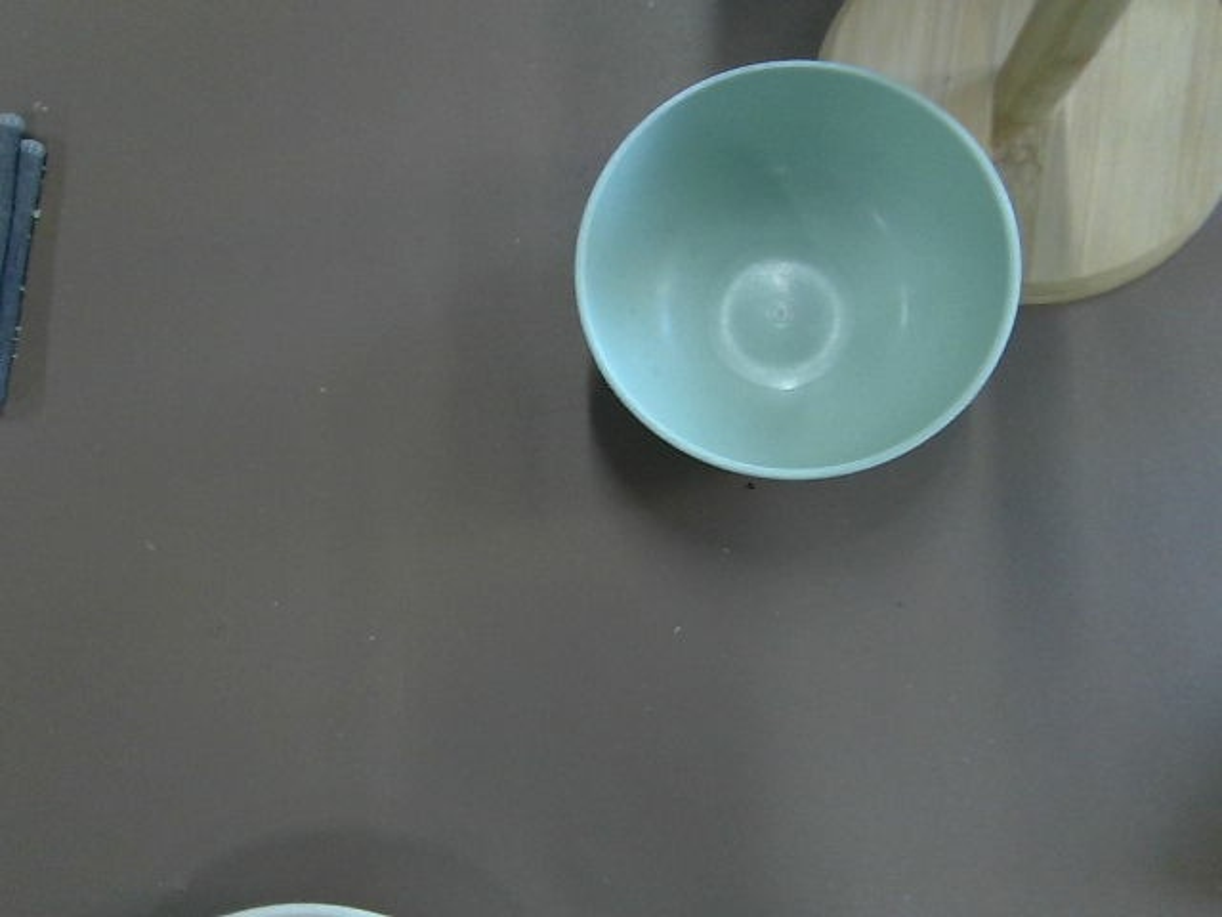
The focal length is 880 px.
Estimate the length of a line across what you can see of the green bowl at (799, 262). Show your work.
True size ≈ 13.4 cm
Edge pixels: (575, 269), (1020, 269)
Size in the image = 1020 − 575 = 445 px
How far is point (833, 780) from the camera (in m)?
0.30
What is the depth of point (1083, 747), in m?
0.29
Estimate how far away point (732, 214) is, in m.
0.32
